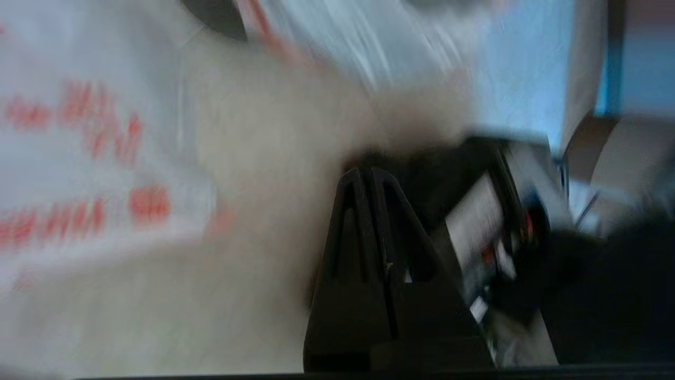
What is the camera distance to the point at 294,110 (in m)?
0.527

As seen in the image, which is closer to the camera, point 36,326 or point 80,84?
point 80,84

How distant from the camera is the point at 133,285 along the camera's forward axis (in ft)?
1.556

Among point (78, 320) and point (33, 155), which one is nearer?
point (33, 155)

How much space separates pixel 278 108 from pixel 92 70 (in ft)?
0.781

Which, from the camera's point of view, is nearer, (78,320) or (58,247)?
(58,247)

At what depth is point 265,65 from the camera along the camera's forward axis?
0.493 m

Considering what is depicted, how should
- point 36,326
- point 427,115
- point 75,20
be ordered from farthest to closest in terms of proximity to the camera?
point 427,115 → point 36,326 → point 75,20

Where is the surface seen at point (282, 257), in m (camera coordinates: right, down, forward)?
(-0.094, 0.110, 0.578)

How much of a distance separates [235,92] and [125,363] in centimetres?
43.3

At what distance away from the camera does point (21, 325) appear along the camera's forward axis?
0.439 m

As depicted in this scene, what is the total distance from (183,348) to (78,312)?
0.508 feet

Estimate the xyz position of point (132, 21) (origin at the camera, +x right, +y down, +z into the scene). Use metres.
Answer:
(-0.222, -0.184, 0.370)

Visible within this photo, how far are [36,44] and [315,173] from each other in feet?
1.188

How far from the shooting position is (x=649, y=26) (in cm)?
100.2

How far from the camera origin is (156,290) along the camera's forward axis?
0.488 metres

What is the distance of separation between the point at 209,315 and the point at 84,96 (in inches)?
14.14

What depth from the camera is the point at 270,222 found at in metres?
0.555

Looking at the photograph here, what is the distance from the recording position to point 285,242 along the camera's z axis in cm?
57.3

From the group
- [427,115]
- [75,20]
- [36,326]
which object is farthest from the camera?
[427,115]

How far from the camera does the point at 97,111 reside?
332 millimetres

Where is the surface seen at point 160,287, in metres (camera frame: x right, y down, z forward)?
(-0.254, 0.136, 0.489)

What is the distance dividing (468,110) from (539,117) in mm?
356
